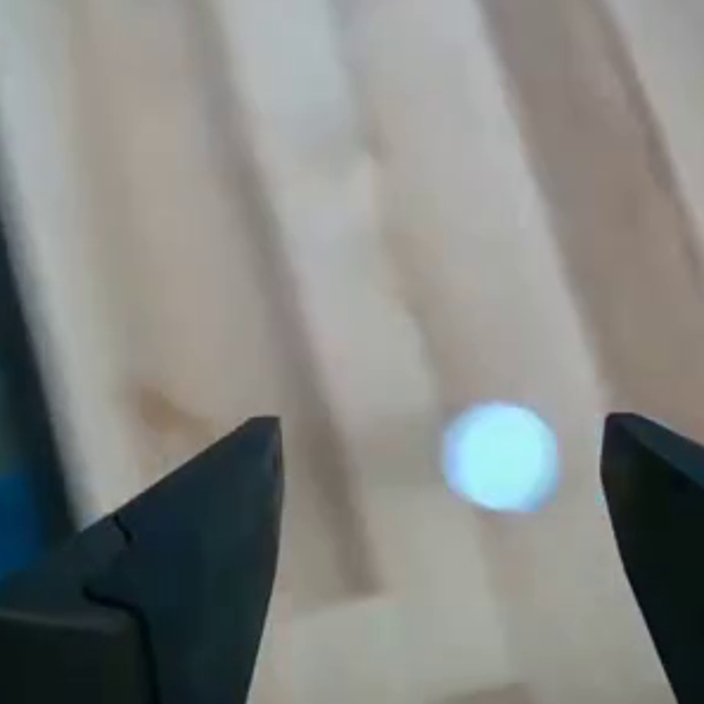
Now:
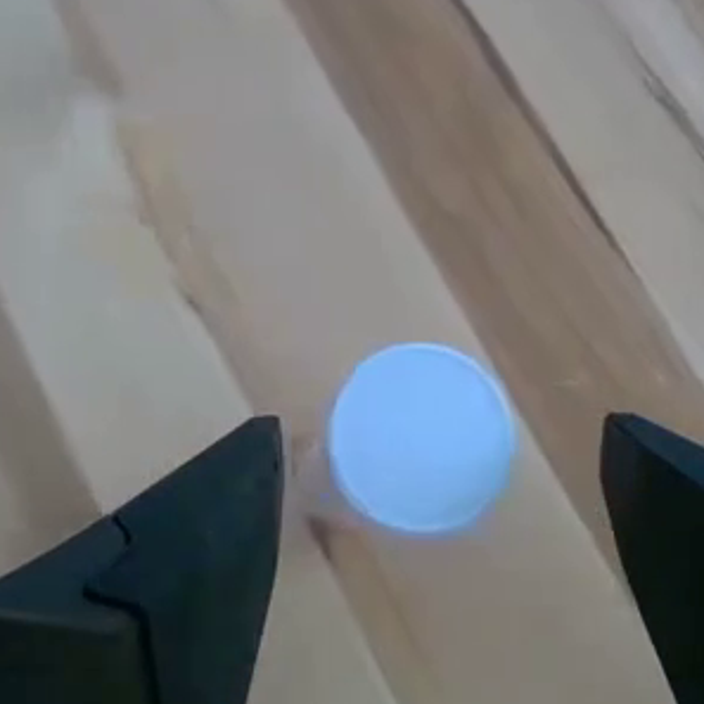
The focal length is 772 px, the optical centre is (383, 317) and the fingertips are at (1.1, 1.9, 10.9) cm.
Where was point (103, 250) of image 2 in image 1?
[361, 267]
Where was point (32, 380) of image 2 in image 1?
[311, 341]
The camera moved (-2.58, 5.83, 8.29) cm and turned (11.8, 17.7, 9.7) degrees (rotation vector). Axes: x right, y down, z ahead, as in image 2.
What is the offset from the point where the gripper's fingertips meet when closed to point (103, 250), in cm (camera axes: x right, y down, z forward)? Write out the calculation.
In image 1: (361, 267)
Lens distortion: small
Corrected for the turn = (361, 267) rotated by (-11.8, -17.7, -9.7) degrees = (116, 455)
Disparity in y = 455 − 250 = 205 px
Pixels from centre = 455 − 317 = 138 px
Depth = (focal length × move down − pixels from centre × move ahead) / disparity = (772 × 5.83 − 138 × 8.29) / 205 = (4500.76 − 1144.02) / 205 = 3356.74 / 205 = 16.4 cm
Right of the camera = (x − centre x) × depth / focal length = (103 − 383) × 16.4 / 772 = -5.9 cm
Down from the camera = (y − centre y) × depth / focal length = (250 − 317) × 16.4 / 772 = -1.4 cm
Offset = (right, down, depth) − fingertips = (-5.9, -1.4, 16.4) − (1.1, 1.9, 10.9) = (-7.0, -3.3, 5.5) cm
Between the fingers? no
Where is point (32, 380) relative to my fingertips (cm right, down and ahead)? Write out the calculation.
In image 1: (311, 341)
Lens distortion: small
Corrected for the turn = (311, 341) rotated by (-11.8, -17.7, -9.7) degrees = (69, 548)
Disparity in y = 548 − 380 = 168 px
Pixels from centre = 548 − 317 = 231 px
Depth = (focal length × move down − pixels from centre × move ahead) / disparity = (772 × 5.83 − 231 × 8.29) / 168 = (4500.76 − 1914.99) / 168 = 2585.77 / 168 = 15.4 cm
Right of the camera = (x − centre x) × depth / focal length = (32 − 383) × 15.4 / 772 = -7.0 cm
Down from the camera = (y − centre y) × depth / focal length = (380 − 317) × 15.4 / 772 = 1.3 cm
Offset = (right, down, depth) − fingertips = (-7.0, 1.3, 15.4) − (1.1, 1.9, 10.9) = (-8.1, -0.6, 4.5) cm
Between the fingers? no
